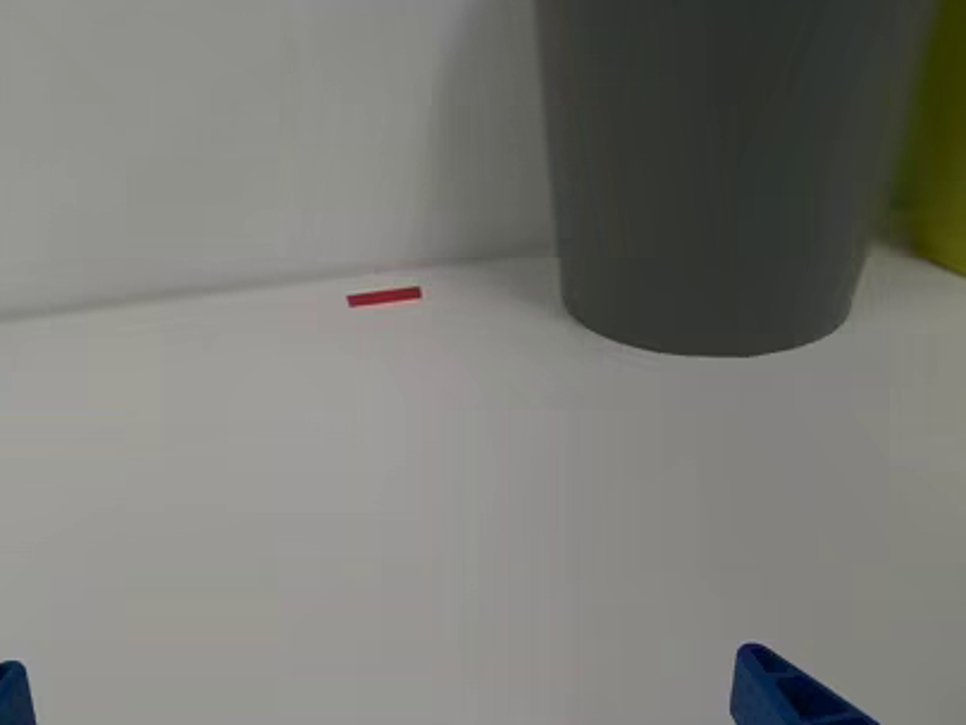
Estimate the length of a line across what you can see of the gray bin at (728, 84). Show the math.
Actual size ≈ 16.7 cm
Edge pixels: (547, 116), (913, 81)
Size in pixels = √((913 - 547)² + (116 - 81)²) = 368 px
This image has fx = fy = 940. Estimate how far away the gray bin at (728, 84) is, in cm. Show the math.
Distance = focal length × actual size / size in pixels = 940 × 16.7 / 368 = 42.7 cm
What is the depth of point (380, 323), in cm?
54.9
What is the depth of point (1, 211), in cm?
56.5
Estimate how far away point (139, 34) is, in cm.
52.7
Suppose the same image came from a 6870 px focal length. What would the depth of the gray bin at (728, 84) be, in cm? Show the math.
Distance = focal length × actual size / size in pixels = 6870 × 16.7 / 368 = 311.8 cm
